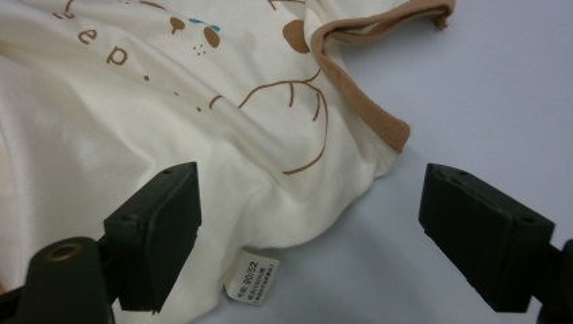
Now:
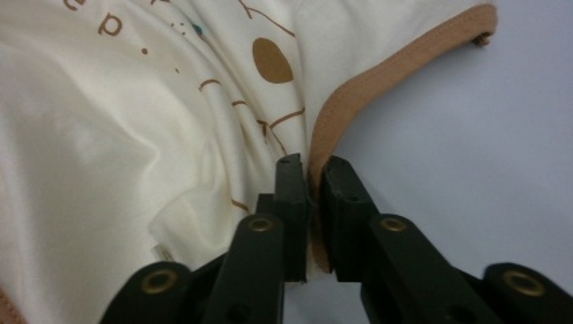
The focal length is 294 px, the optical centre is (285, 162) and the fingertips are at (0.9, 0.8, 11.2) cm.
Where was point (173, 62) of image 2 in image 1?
[173, 87]
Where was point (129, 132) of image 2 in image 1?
[127, 145]
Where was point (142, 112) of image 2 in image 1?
[144, 129]
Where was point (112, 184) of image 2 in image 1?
[109, 190]
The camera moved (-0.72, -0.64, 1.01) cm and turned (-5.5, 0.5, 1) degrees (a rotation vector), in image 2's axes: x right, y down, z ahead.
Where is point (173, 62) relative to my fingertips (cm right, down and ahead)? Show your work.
Match in image 1: (173, 87)
Lens distortion: small
Without the rotation = (173, 87) rotated by (5.5, -0.5, -1) degrees = (165, 58)
Shift in x = 165 - 173 = -8 px, too small to triangulate
Depth by eye ≈ 13.6 cm
Right of the camera = (x - centre x) · depth / focal length = (173 - 285) · 13.6 / 294 = -5.2 cm
Down from the camera = (y - centre y) · depth / focal length = (62 - 162) · 13.6 / 294 = -4.6 cm
Offset = (right, down, depth) - fingertips = (-5.2, -4.6, 13.6) - (0.9, 0.8, 11.2) = (-6.1, -5.4, 2.4) cm
Between the fingers? no
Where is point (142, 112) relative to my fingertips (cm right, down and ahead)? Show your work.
Match in image 1: (144, 129)
Lens distortion: small
Without the rotation = (144, 129) rotated by (5.5, -0.5, -1) degrees = (138, 102)
Shift in y = 102 - 112 = -10 px
Pixels from centre = 102 - 162 = -60 px
Depth = (focal length · move down - pixels from centre · move ahead) / shift = (294 · (-0.64) - (-60) · 1.01) / (-10) = (-188.16 - (-60.6)) / (-10) = -127.56 / (-10) = 12.8 cm
Right of the camera = (x - centre x) · depth / focal length = (142 - 285) · 12.8 / 294 = -6.2 cm
Down from the camera = (y - centre y) · depth / focal length = (112 - 162) · 12.8 / 294 = -2.2 cm
Offset = (right, down, depth) - fingertips = (-6.2, -2.2, 12.8) - (0.9, 0.8, 11.2) = (-7.1, -3.0, 1.6) cm
Between the fingers? no
